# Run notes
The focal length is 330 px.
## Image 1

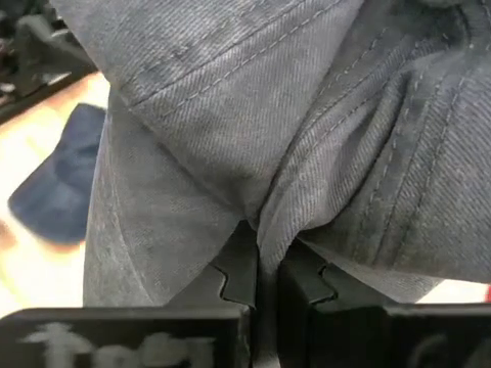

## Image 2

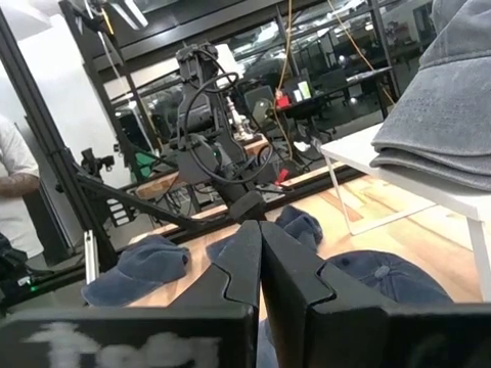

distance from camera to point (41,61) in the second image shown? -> 273.8 cm
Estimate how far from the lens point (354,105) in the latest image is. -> 379.6 cm
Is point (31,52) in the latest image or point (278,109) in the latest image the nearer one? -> point (31,52) in the latest image
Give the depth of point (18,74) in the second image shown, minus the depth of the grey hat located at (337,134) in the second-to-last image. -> 58.3 cm
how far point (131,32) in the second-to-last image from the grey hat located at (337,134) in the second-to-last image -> 5.8 cm
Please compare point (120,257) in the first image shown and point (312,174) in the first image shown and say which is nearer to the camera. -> point (312,174) in the first image shown
